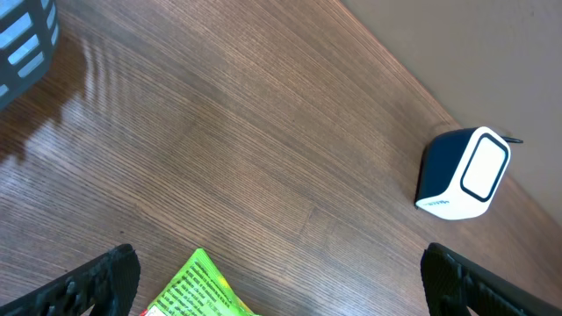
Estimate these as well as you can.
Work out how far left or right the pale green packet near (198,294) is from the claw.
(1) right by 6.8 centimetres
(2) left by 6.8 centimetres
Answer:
(2) left by 6.8 centimetres
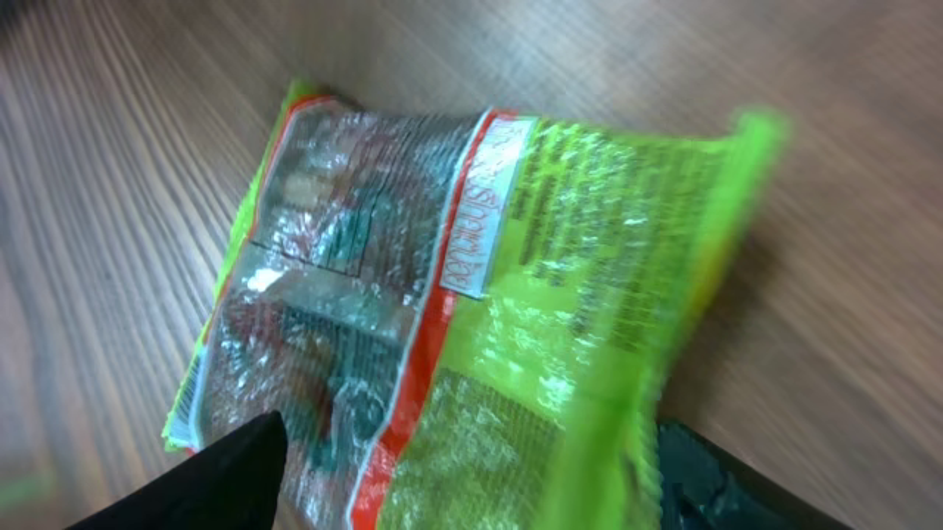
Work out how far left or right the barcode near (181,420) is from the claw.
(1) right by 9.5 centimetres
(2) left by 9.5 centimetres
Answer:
(2) left by 9.5 centimetres
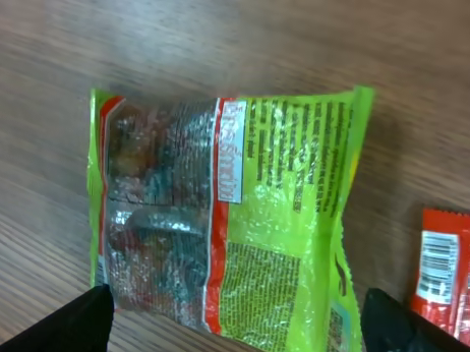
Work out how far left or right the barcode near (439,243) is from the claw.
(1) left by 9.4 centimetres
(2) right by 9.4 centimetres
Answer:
(2) right by 9.4 centimetres
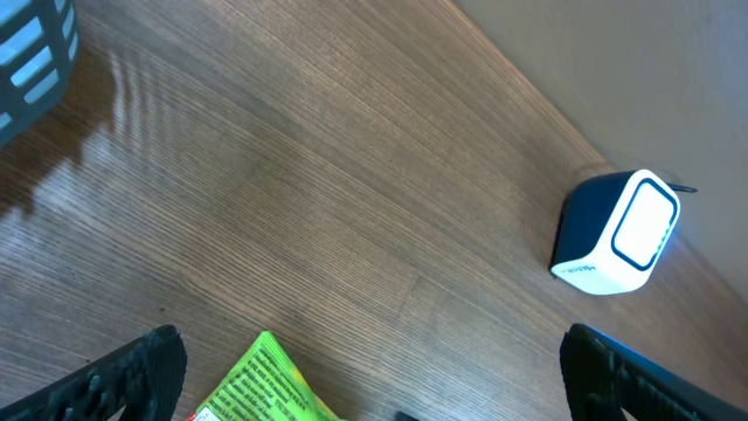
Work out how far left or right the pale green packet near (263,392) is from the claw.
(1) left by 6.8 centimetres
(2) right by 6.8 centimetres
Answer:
(1) left by 6.8 centimetres
